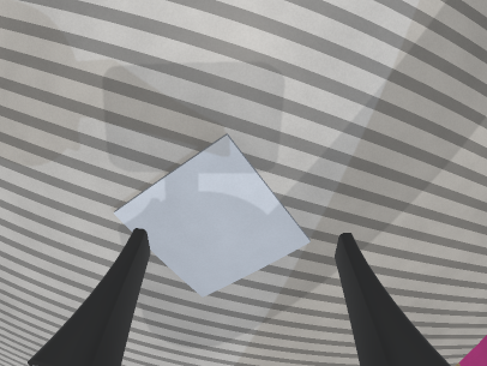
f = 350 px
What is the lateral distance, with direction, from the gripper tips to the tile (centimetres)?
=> left by 1.4 cm
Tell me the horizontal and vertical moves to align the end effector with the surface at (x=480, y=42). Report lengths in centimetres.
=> right by 10.9 cm, then up by 6.4 cm
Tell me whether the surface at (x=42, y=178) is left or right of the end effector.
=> left
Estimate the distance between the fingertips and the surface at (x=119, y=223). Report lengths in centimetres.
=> 8.3 cm
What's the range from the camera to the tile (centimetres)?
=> 15.9 cm
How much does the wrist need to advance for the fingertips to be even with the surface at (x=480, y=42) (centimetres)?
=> 5.2 cm
